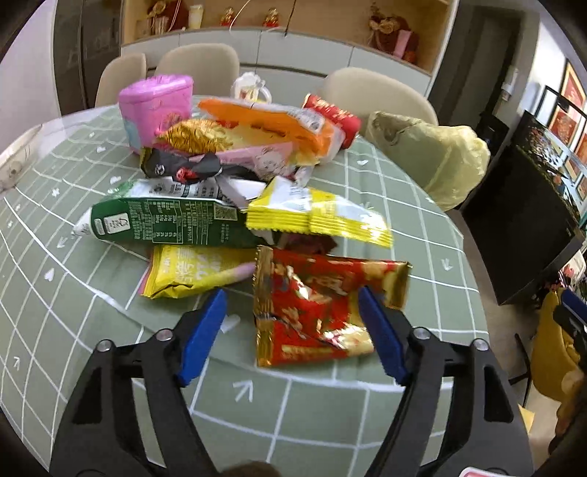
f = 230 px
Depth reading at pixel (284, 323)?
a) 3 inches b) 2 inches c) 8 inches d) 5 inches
d)
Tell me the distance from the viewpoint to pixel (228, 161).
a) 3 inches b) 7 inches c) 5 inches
b)
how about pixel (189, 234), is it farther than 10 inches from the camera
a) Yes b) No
b)
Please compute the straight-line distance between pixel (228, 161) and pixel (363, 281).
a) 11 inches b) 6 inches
b)
